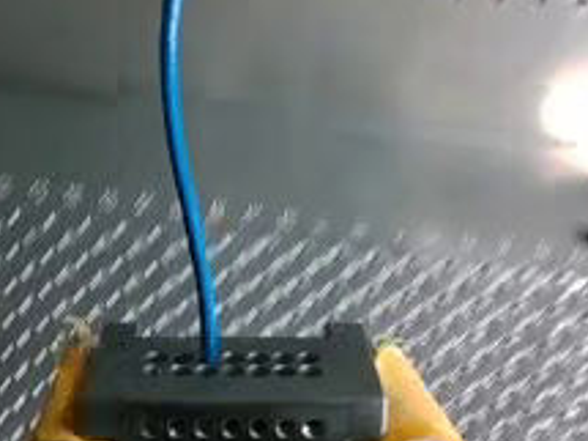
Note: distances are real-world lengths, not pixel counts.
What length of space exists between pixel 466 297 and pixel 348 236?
2.92 inches

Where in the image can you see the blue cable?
(176,116)

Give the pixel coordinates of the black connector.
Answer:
[233,382]

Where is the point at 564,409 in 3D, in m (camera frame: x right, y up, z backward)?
(0.154, -0.108, -0.484)

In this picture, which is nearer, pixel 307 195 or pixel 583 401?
pixel 307 195

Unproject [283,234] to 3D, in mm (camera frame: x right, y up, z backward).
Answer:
(-6, -8, -458)

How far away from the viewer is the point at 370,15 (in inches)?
17.09

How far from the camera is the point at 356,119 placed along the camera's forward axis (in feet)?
1.461

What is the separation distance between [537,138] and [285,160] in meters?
0.132

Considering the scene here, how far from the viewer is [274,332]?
1.542 feet

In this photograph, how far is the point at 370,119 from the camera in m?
0.446

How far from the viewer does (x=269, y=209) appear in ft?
1.491

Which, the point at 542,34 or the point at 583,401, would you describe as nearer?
the point at 542,34

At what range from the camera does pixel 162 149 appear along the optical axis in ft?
1.463

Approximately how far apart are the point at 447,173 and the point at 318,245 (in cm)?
7.8

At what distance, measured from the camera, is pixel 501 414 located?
0.484 m

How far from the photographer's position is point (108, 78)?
437 mm

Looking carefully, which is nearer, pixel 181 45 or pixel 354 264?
pixel 181 45

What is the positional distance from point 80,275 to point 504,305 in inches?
9.40
